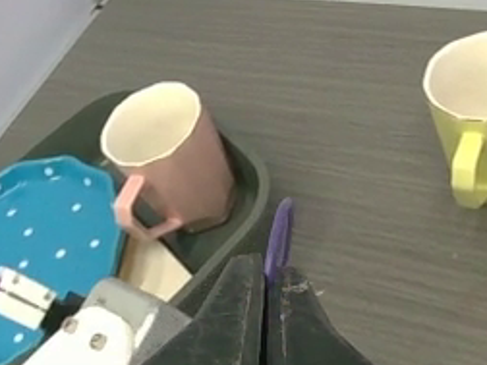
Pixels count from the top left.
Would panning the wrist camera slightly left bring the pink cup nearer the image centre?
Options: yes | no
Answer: yes
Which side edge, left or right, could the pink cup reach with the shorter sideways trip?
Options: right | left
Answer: left
